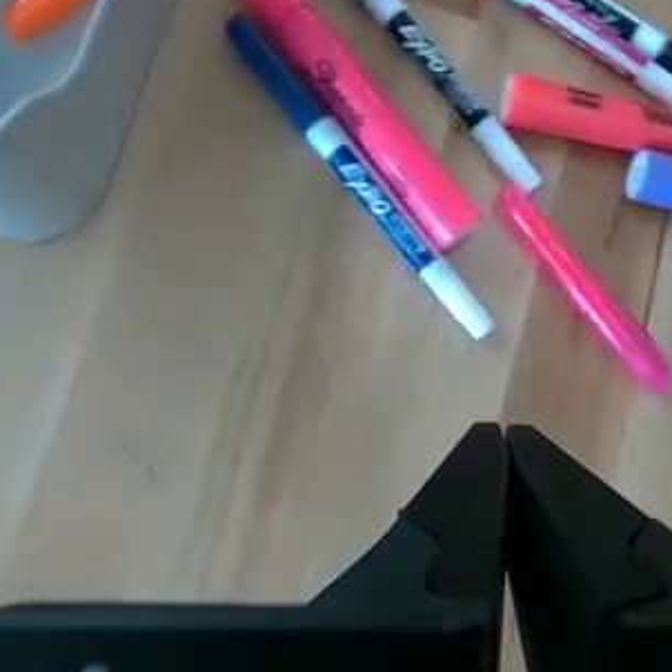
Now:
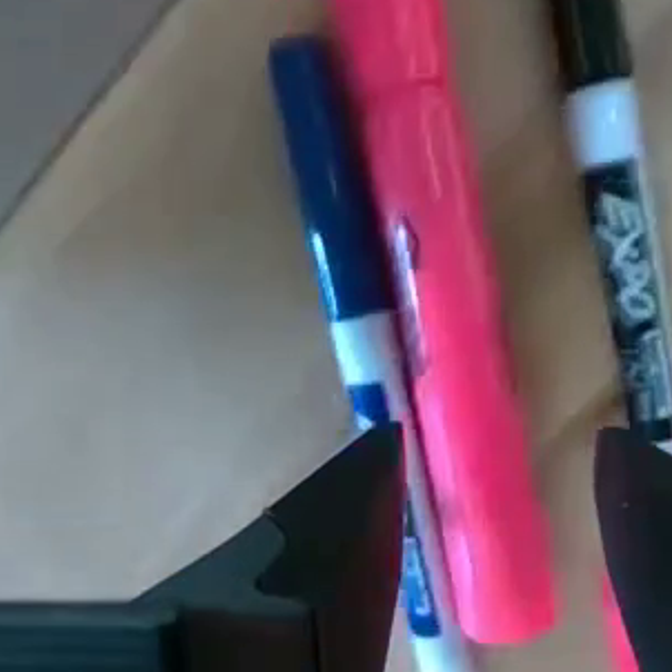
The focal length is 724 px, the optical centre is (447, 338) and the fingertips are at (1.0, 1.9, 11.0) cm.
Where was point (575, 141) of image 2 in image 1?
[375, 13]
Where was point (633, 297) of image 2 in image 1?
[435, 63]
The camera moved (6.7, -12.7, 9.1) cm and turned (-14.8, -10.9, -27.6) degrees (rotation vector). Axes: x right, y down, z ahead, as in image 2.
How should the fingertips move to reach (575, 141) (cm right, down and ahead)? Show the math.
Same point in image 1: (375, 13)
Lens distortion: small
Corrected for the turn = (375, 13) rotated by (14.8, 10.9, 27.6) degrees = (749, -211)
Parallax in y = -211 − 141 = -352 px
Pixels from centre = -211 − 338 = -549 px
Depth = (focal length × move down − pixels from centre × move ahead) / parallax = (724 × (-12.7) − (-549) × 9.1) / (-352) = (-9194.8 − (-4995.9)) / (-352) = -4198.9 / (-352) = 11.9 cm
Right of the camera = (x − centre x) × depth / focal length = (575 − 447) × 11.9 / 724 = 2.1 cm
Down from the camera = (y − centre y) × depth / focal length = (141 − 338) × 11.9 / 724 = -3.2 cm
From the fingertips = (right, down, depth) − fingertips = (2.1, -3.2, 11.9) − (1.0, 1.9, 11.0) = (1.1, -5.1, 0.9) cm
Is that point where the fingertips would close? no
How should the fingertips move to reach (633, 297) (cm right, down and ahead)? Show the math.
Same point in image 1: (435, 63)
Lens distortion: small
Corrected for the turn = (435, 63) rotated by (14.8, 10.9, 27.6) degrees = (782, -119)
Parallax in y = -119 − 297 = -416 px
Pixels from centre = -119 − 338 = -457 px
Depth = (focal length × move down − pixels from centre × move ahead) / parallax = (724 × (-12.7) − (-457) × 9.1) / (-416) = (-9194.8 − (-4158.7)) / (-416) = -5036.1 / (-416) = 12.1 cm
Right of the camera = (x − centre x) × depth / focal length = (633 − 447) × 12.1 / 724 = 3.1 cm
Down from the camera = (y − centre y) × depth / focal length = (297 − 338) × 12.1 / 724 = -0.7 cm
From the fingertips = (right, down, depth) − fingertips = (3.1, -0.7, 12.1) − (1.0, 1.9, 11.0) = (2.1, -2.6, 1.1) cm
Is that point where the fingertips would close? no
